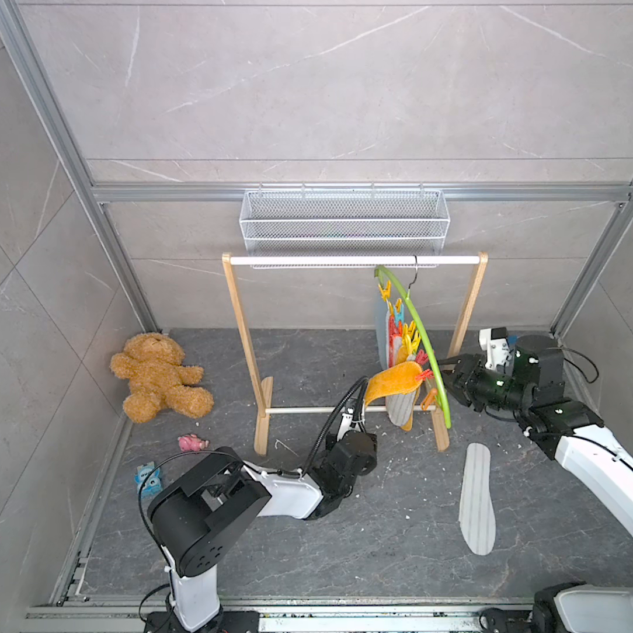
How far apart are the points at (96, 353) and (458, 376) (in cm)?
81.1
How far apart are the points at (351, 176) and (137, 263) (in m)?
0.593
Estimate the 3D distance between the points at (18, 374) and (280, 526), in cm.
55.7
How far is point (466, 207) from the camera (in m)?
0.986
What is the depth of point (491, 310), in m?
1.216
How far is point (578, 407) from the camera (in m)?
0.595
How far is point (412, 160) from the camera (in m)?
0.892
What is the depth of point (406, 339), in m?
0.823
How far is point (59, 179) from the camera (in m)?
0.860
